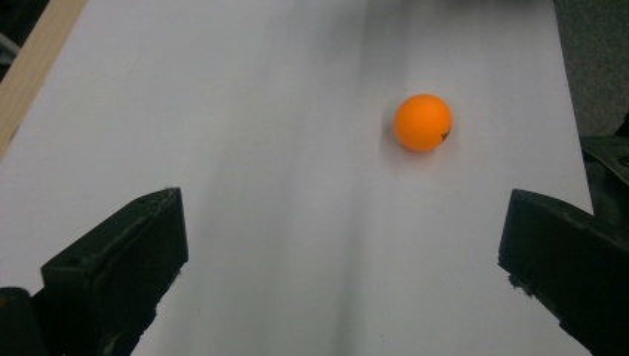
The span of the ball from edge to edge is 1.6 in.
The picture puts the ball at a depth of 8.5 in.
